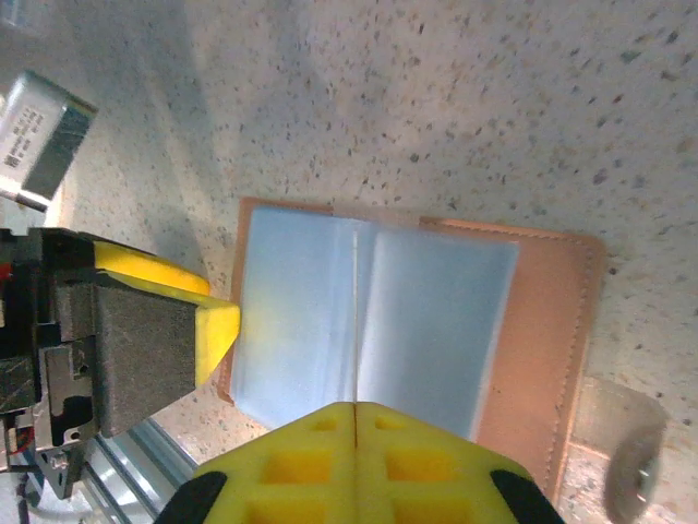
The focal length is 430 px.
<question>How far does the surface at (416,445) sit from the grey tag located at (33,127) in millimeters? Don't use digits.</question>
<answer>One hundred sixty-five millimetres</answer>
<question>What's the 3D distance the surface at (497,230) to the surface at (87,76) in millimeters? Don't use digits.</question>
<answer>Three hundred forty-four millimetres</answer>
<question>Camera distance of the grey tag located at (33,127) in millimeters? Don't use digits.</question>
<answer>One hundred forty-eight millimetres</answer>
